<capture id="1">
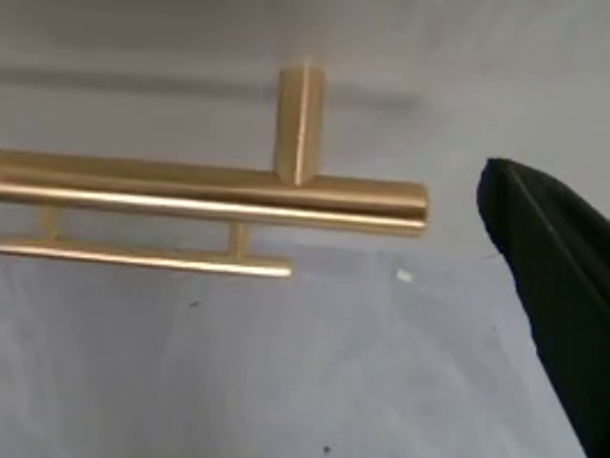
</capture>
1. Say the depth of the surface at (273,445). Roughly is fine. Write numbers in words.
Sixty-one centimetres.
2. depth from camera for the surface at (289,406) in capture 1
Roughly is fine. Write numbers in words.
Sixty-one centimetres.
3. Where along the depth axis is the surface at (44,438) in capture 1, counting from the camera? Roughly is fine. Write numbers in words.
Fifty-eight centimetres.
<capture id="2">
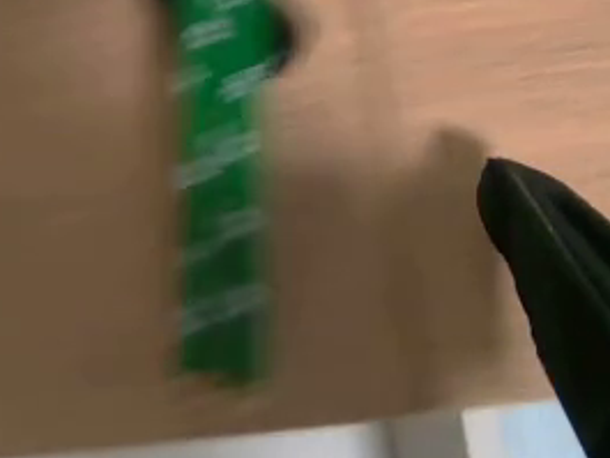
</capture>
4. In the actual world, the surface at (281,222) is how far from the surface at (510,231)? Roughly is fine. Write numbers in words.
Four centimetres.
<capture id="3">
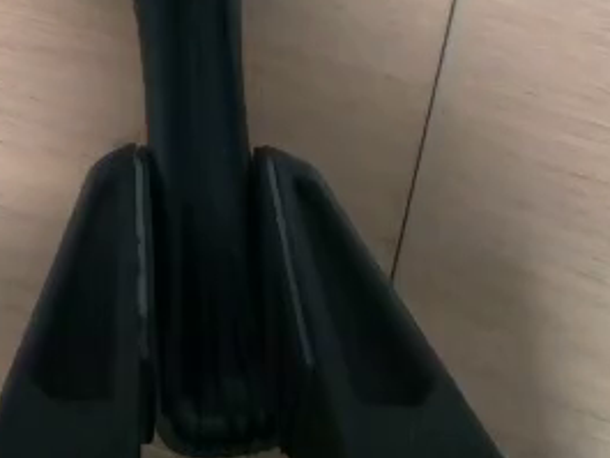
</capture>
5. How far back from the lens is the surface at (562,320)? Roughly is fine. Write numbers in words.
Fourteen centimetres.
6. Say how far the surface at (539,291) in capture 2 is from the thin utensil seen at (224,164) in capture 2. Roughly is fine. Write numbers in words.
Five centimetres.
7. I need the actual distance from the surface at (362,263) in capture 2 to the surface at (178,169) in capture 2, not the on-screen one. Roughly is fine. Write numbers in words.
Four centimetres.
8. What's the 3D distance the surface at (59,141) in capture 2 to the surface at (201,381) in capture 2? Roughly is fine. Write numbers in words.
Five centimetres.
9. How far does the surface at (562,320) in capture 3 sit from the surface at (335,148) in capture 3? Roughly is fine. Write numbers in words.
Five centimetres.
